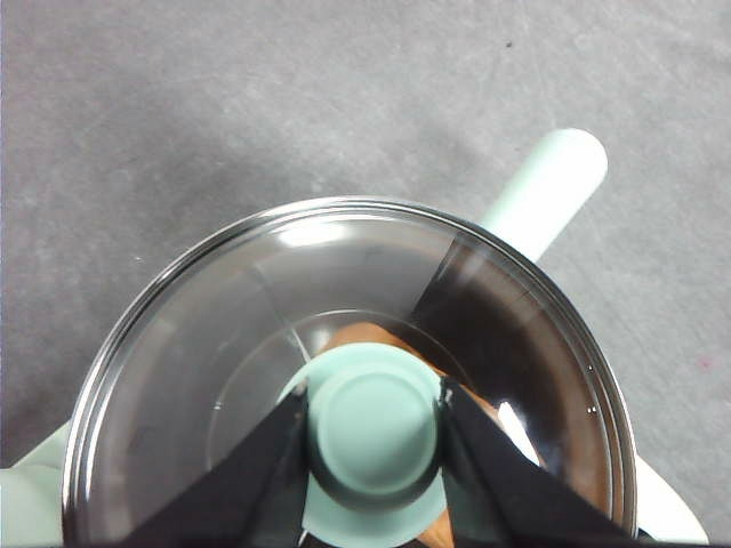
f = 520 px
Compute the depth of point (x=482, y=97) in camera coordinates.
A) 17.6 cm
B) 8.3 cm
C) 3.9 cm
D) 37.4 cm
D)

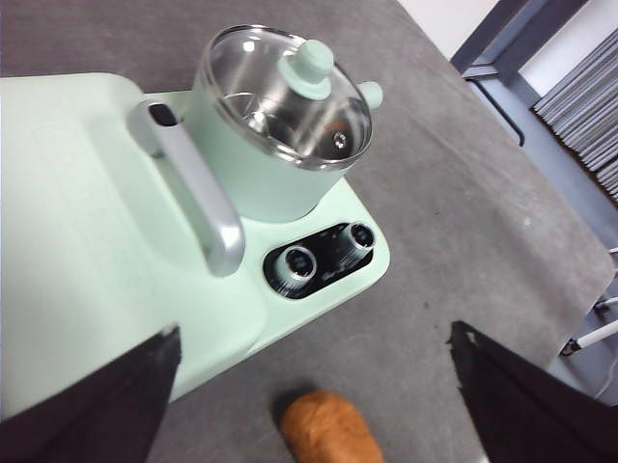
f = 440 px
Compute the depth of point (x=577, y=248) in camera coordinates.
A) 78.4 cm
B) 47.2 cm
A)

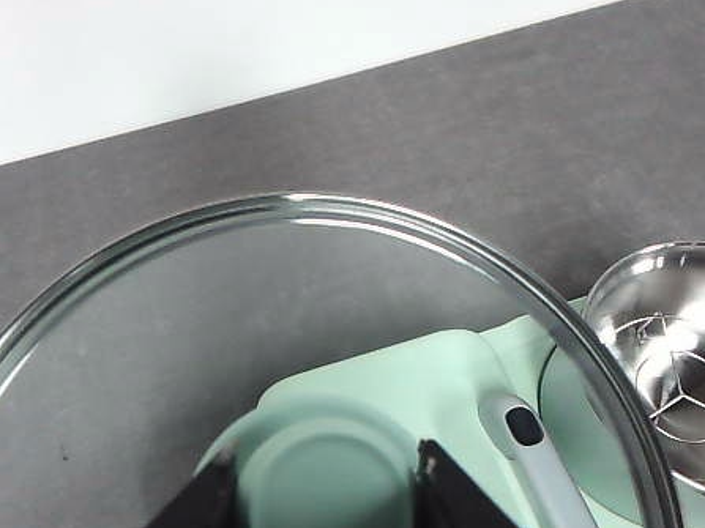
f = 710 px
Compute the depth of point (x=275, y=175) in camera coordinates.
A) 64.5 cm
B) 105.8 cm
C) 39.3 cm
A)

